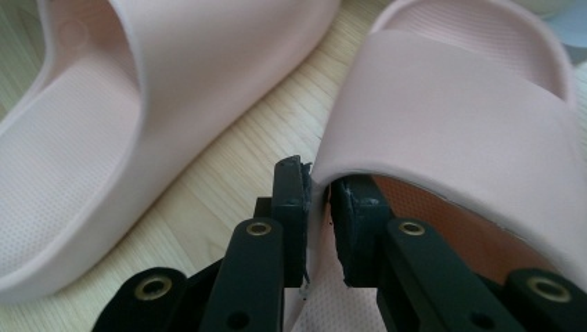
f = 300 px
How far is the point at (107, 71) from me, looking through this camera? 8 inches
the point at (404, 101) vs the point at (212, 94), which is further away The point at (212, 94)
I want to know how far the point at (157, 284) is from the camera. 2 inches
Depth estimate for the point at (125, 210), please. 6 inches
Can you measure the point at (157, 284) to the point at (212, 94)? 4 inches
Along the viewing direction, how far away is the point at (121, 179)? 5 inches
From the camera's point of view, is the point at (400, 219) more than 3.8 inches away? No
